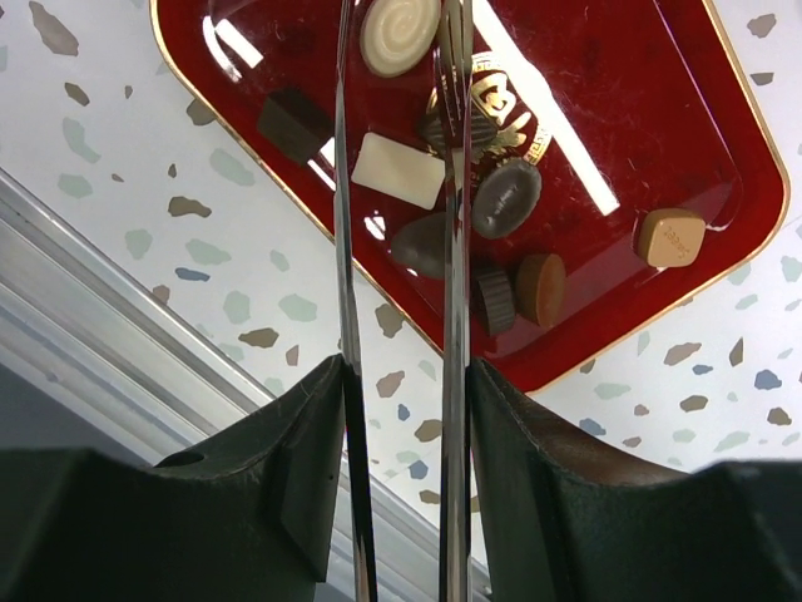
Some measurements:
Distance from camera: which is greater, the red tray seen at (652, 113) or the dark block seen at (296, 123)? The red tray, by depth.
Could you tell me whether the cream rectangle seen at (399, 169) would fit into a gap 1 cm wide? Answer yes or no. no
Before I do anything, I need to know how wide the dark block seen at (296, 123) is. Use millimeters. Just about 26 mm.
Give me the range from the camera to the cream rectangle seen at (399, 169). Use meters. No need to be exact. Roughly 0.20 m.
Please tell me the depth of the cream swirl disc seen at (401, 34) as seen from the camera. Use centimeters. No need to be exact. Roughly 18 cm from the viewpoint.
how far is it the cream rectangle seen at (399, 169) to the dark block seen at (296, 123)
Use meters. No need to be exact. approx 0.04 m
